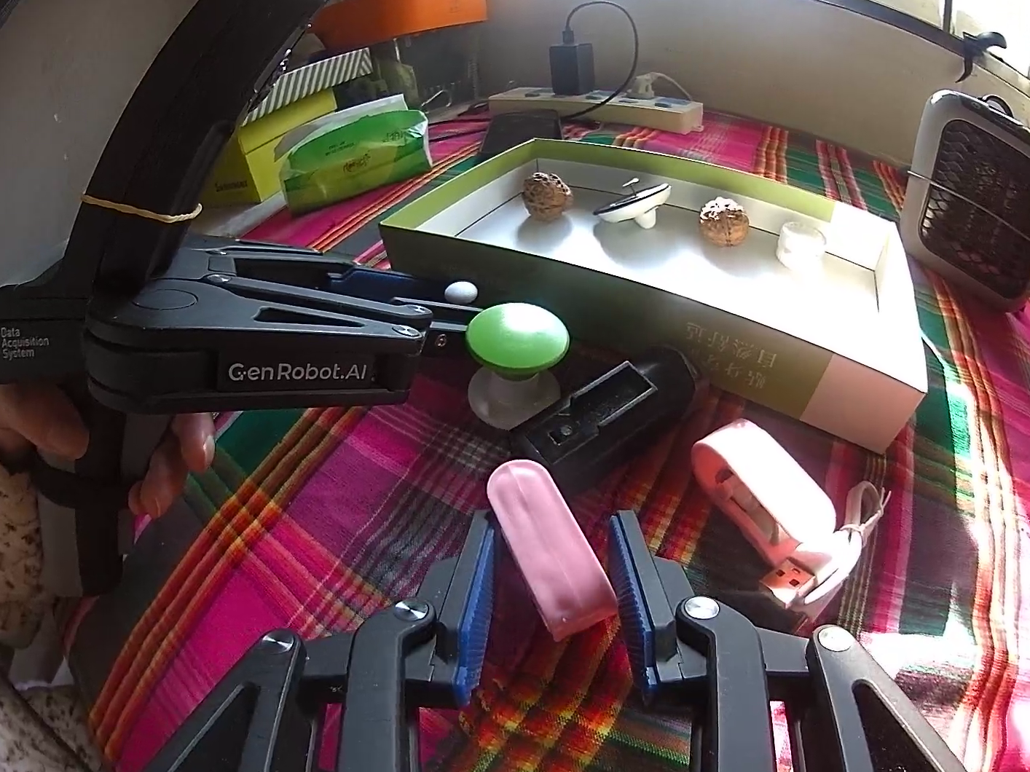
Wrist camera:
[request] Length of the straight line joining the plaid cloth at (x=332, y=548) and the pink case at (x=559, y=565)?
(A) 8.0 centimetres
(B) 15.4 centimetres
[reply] (A)
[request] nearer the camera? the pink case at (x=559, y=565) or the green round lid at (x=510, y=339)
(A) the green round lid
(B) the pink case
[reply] (B)
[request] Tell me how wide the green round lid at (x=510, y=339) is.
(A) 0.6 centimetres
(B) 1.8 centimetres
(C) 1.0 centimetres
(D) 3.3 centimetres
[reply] (D)
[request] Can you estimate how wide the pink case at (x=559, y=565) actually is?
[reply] 1.7 centimetres
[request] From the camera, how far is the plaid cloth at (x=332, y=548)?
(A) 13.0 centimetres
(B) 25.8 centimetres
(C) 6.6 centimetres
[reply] (A)
